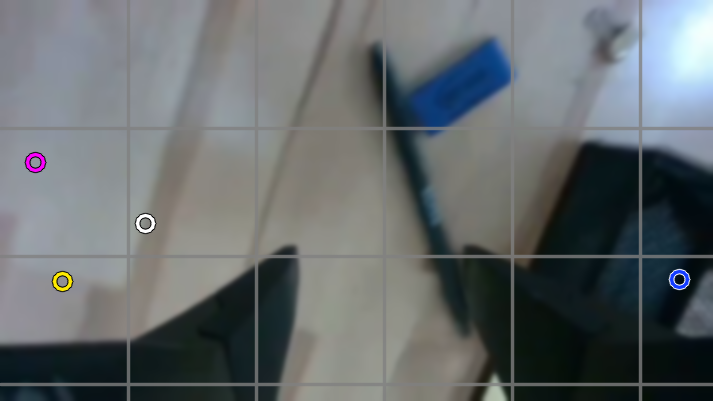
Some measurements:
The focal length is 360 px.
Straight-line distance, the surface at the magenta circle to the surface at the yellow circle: 47 millimeters.
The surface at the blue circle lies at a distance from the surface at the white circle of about 275 millimeters.
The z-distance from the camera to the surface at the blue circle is 202 millimeters.
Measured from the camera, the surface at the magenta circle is 134 millimeters away.
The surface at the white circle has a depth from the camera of 146 millimeters.
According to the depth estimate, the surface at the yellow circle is 143 millimeters from the camera.
